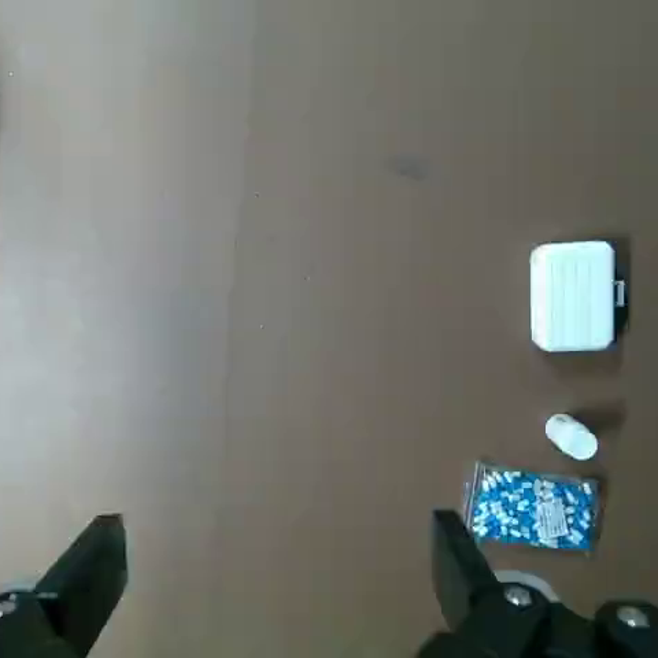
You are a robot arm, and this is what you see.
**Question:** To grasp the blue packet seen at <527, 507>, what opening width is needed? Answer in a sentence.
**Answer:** From the image, the width of the blue packet seen at <527, 507> is estimated at 80 mm.

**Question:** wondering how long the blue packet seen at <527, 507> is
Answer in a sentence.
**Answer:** The estimated length of the blue packet seen at <527, 507> is 143 mm.

